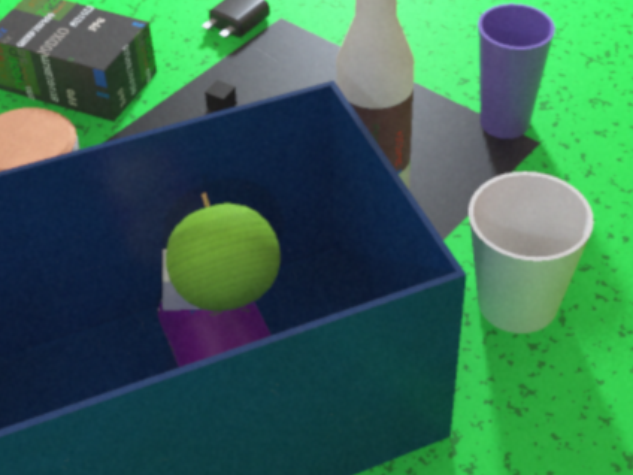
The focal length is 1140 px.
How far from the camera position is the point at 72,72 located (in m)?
1.008

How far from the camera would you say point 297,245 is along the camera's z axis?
2.933 feet

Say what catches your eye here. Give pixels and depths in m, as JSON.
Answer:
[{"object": "charger", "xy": [238, 14], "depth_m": 1.105}, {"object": "cup", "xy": [527, 230], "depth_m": 0.864}, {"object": "cube", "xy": [220, 96], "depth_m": 1.023}]

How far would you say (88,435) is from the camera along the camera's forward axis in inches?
24.78

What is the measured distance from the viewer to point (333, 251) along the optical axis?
912 mm

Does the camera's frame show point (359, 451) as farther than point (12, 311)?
No

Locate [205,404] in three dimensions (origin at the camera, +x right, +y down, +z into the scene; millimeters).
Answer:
(-62, 94, 652)

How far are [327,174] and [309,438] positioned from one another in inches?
8.62

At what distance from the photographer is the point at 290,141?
2.672ft

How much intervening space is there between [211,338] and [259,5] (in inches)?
17.85

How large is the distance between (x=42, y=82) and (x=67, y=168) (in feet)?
1.007

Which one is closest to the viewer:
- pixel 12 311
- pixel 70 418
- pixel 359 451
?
pixel 70 418

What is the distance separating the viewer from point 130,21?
1.038m

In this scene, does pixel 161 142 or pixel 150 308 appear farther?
pixel 150 308

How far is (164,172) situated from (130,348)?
0.473 feet

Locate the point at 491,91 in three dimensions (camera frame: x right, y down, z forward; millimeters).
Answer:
(151, -126, 969)

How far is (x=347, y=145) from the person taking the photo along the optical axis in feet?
2.622

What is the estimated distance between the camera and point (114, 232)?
809 mm
